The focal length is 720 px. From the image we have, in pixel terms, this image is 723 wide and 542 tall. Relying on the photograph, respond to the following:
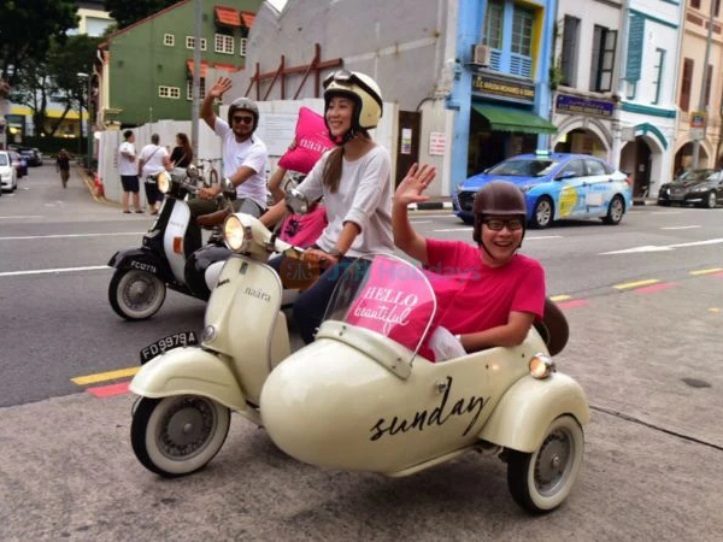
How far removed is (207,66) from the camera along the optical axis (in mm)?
38566

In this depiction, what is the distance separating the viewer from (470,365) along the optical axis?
2.85m

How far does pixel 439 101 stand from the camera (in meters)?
22.7

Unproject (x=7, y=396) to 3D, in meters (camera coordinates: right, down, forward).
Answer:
(-2.05, 0.73, 4.19)

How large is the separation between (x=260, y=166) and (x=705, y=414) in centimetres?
378

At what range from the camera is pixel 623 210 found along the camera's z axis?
1703 cm

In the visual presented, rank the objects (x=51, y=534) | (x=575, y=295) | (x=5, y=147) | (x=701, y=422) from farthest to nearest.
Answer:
(x=5, y=147) > (x=575, y=295) > (x=701, y=422) > (x=51, y=534)

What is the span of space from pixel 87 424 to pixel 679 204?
26.4 metres

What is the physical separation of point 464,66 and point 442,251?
20.4 metres

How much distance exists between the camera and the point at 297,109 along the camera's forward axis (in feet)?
64.4

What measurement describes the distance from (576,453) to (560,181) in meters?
13.0

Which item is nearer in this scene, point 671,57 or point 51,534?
point 51,534

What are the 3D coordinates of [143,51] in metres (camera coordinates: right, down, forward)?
(-13.06, -13.22, 43.35)

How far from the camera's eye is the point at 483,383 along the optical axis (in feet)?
9.50

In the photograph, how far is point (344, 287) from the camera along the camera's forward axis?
290 centimetres

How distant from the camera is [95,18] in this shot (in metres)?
79.1

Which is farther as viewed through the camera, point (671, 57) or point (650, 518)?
point (671, 57)

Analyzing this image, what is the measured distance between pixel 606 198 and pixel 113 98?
112 feet

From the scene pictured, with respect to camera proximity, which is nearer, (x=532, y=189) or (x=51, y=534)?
(x=51, y=534)

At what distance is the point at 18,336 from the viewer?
213 inches

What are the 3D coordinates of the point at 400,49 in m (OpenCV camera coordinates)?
(1.33, -7.48, 24.18)

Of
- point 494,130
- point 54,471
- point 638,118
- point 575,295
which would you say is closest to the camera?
point 54,471

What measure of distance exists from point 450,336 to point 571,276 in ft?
22.1
